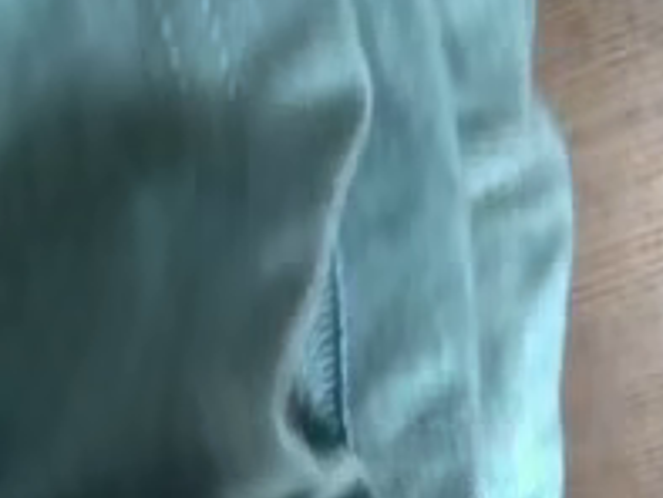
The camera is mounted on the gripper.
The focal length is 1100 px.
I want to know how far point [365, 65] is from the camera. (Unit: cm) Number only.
13.0
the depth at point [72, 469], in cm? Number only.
14.6
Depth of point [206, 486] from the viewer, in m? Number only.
0.145
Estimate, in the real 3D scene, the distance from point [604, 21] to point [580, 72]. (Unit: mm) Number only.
7
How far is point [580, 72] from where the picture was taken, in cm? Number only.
13.9
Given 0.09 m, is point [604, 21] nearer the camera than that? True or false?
False.
